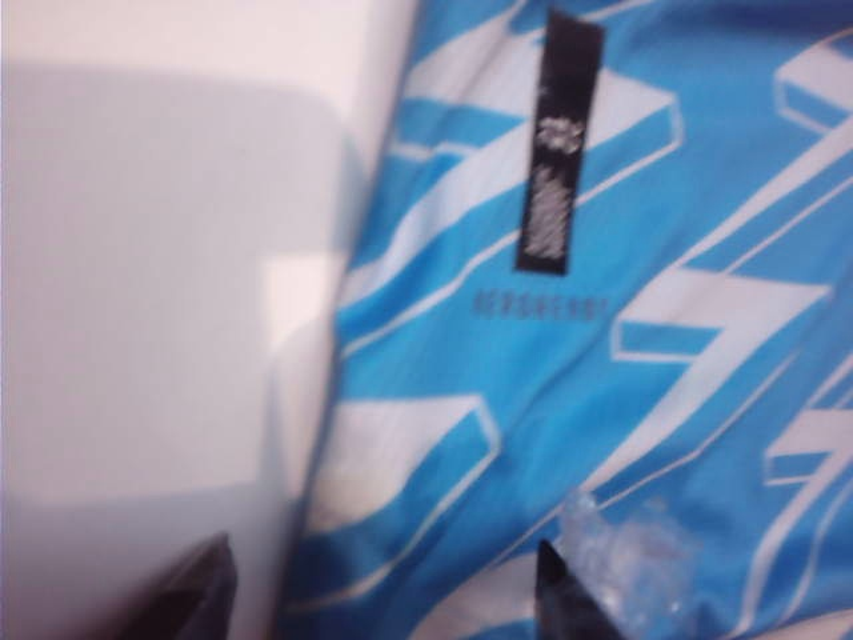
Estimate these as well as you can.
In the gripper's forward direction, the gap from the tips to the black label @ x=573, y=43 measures 7.6 cm.
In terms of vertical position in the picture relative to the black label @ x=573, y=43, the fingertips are further down.
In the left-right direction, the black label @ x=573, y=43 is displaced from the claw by 3.7 cm right.
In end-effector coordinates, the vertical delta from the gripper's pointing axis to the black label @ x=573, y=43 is 6.8 cm up.
